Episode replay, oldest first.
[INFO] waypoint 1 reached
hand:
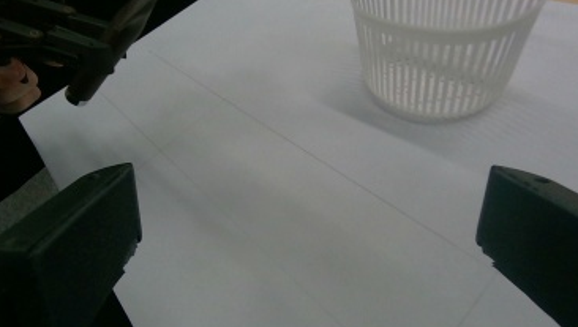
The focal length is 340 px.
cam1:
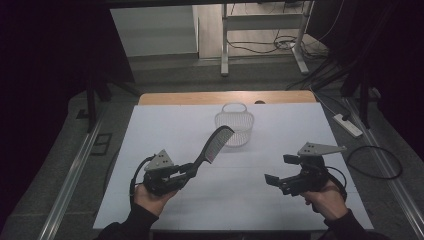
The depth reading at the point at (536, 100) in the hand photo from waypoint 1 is 0.30 metres.
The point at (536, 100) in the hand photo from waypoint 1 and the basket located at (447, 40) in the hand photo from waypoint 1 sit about 0.12 metres from each other.
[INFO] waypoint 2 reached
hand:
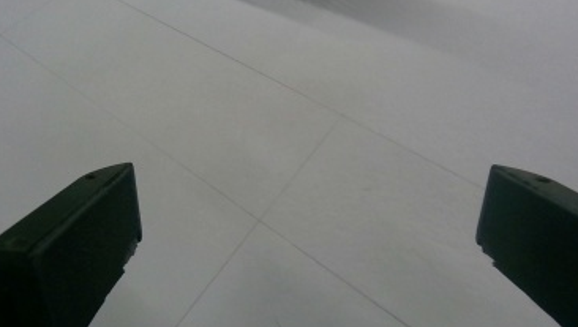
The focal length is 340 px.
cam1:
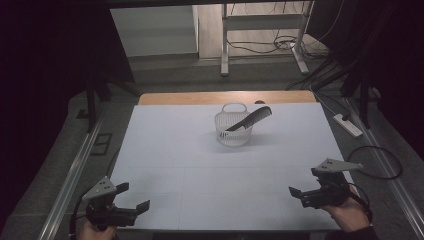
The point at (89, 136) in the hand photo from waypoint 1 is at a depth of 0.41 metres.
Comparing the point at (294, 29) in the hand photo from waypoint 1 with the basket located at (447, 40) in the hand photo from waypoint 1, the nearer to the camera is the basket located at (447, 40) in the hand photo from waypoint 1.
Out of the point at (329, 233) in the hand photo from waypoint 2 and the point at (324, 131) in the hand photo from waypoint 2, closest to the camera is the point at (329, 233) in the hand photo from waypoint 2.
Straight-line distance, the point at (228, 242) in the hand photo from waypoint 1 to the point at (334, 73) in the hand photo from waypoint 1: 0.21 metres.
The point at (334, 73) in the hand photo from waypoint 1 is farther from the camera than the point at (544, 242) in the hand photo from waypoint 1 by 0.30 metres.
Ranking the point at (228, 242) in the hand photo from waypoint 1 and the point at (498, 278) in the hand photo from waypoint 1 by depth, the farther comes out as the point at (228, 242) in the hand photo from waypoint 1.
